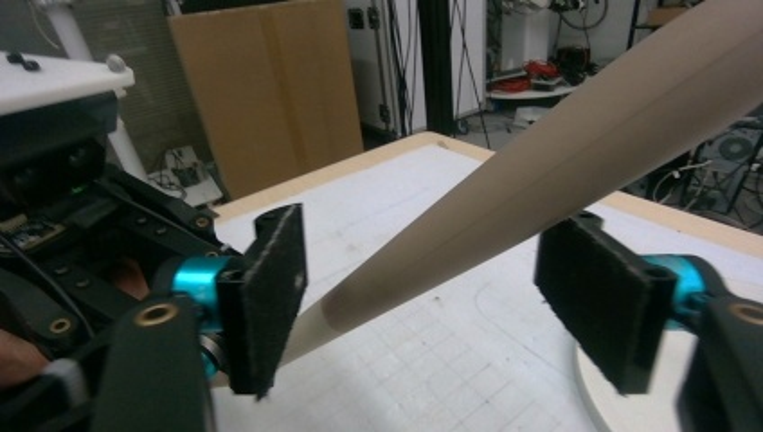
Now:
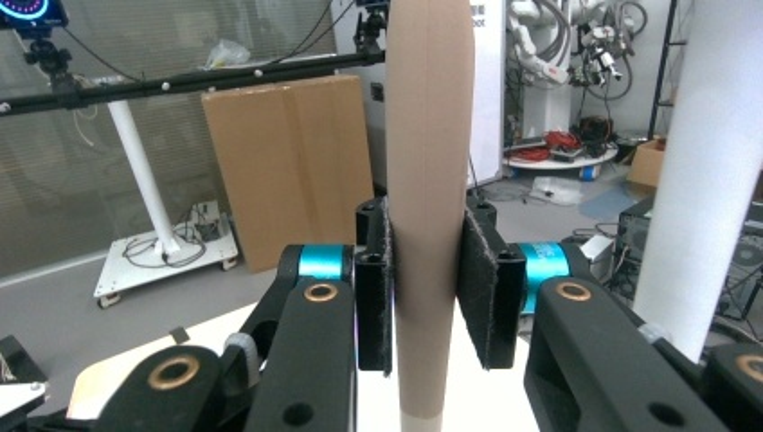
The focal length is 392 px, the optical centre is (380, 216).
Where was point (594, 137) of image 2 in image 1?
[572, 66]
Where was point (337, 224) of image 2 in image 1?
[325, 159]
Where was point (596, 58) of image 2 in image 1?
out of view
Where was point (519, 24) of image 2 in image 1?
out of view
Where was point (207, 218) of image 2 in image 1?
[184, 162]
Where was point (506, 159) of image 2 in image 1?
[487, 91]
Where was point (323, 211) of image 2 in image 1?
[309, 145]
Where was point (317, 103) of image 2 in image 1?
[297, 25]
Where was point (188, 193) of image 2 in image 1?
[159, 139]
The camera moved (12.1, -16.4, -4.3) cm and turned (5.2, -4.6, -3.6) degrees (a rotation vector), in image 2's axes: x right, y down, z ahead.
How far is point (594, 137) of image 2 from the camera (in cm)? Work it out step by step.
Match in image 1: (572, 66)
Lens distortion: small
Without the rotation = (572, 66) rotated by (-5.2, 4.6, 3.6) degrees = (615, 113)
Shift in y = 113 - 137 = -24 px
Pixels from centre = 113 - 216 = -103 px
Depth = (focal length * move down - pixels from centre * move ahead) / shift = (392 * (-16.4) - (-103) * (-4.3)) / (-24) = (-6428.8 - 442.9) / (-24) = -6871.7 / (-24) = 286.3 cm
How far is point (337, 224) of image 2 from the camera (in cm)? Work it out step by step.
Match in image 1: (325, 159)
Lens distortion: small
Without the rotation = (325, 159) rotated by (-5.2, 4.6, 3.6) degrees = (360, 193)
Shift in y = 193 - 224 = -31 px
Pixels from centre = 193 - 216 = -23 px
Depth = (focal length * move down - pixels from centre * move ahead) / shift = (392 * (-16.4) - (-23) * (-4.3)) / (-31) = (-6428.8 - 98.9) / (-31) = -6527.7 / (-31) = 210.6 cm
